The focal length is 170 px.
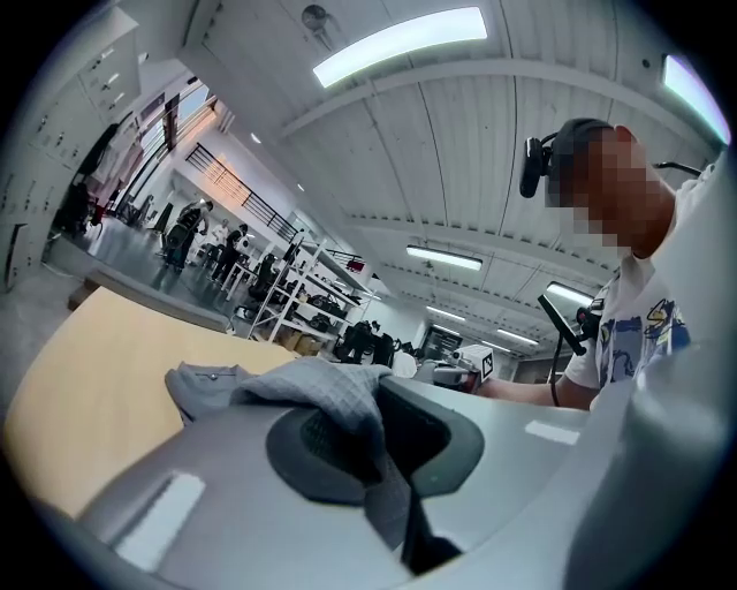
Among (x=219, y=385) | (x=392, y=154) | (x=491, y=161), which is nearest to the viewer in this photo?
(x=219, y=385)

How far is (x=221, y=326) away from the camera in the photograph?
196.7 cm

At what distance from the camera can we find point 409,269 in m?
4.396

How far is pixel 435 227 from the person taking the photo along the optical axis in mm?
2381

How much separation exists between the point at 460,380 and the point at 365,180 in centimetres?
263.4

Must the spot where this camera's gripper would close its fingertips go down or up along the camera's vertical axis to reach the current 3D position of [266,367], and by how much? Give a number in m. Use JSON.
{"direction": "down", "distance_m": 0.284}

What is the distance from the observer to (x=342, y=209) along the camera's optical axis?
319.4cm

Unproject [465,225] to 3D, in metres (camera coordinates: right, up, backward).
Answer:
(1.360, 0.921, -2.100)

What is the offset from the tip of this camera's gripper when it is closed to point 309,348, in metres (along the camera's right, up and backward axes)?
(-0.961, -0.886, -2.653)

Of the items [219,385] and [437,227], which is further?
[437,227]

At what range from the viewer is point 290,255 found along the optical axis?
2.709 m

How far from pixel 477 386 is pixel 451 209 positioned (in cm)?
226.4

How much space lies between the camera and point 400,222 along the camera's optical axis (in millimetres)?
2707

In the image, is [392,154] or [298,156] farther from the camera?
[298,156]

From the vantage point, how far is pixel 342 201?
9.716 feet

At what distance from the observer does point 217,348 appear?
1.864 feet

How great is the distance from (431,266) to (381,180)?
5.344ft

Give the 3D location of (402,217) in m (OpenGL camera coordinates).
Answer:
(0.583, 1.214, -2.635)

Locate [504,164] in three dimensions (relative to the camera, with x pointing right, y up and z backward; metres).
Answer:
(1.265, 1.173, -1.114)

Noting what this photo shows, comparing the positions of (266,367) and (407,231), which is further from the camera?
(407,231)

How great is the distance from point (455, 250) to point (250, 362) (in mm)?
3076

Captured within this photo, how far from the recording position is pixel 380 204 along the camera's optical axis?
8.540 ft

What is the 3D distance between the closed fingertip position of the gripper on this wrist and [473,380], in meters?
0.369

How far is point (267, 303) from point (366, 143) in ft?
9.269

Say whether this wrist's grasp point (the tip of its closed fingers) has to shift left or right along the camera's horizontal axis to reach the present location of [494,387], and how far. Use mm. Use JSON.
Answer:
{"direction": "right", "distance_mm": 301}

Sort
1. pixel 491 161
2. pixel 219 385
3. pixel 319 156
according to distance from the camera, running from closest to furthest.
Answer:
pixel 219 385
pixel 491 161
pixel 319 156

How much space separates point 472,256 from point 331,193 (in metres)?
2.705
